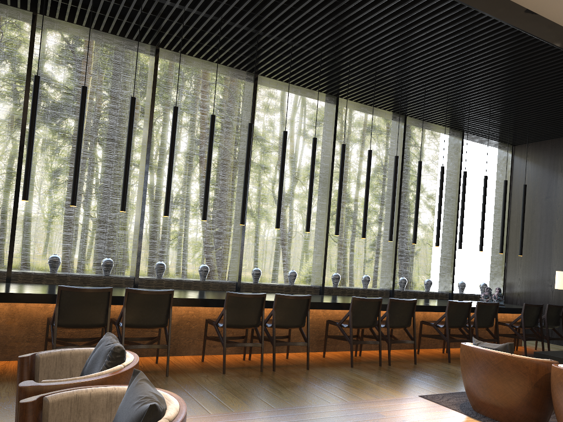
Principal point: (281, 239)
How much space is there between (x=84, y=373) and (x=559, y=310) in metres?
7.44

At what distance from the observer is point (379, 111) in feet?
28.2

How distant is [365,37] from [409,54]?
722 millimetres

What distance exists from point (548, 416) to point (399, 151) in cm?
568

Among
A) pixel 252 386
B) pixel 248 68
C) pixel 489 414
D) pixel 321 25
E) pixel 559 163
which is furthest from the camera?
pixel 559 163

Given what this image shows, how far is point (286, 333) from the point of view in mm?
6247

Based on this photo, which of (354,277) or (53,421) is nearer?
(53,421)

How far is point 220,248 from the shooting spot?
7154 mm

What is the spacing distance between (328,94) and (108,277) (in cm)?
446

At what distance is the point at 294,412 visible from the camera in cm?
387

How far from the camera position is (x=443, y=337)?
6577mm

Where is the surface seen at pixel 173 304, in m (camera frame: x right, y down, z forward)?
(-1.15, 0.69, 5.19)

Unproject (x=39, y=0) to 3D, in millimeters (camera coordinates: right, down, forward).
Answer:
(-2764, -2741, 5567)

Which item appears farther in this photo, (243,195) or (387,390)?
(243,195)

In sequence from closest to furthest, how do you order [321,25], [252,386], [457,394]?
[252,386] → [457,394] → [321,25]

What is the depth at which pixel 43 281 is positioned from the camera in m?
6.03

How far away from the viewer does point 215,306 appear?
5.42 metres

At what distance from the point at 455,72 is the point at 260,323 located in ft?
14.2

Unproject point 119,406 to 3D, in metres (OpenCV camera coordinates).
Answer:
(-0.68, 0.70, 2.05)

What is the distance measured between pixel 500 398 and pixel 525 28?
3994 millimetres

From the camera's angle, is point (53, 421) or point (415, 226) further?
point (415, 226)

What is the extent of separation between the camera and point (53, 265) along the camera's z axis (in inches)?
241

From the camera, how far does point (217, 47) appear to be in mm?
6542
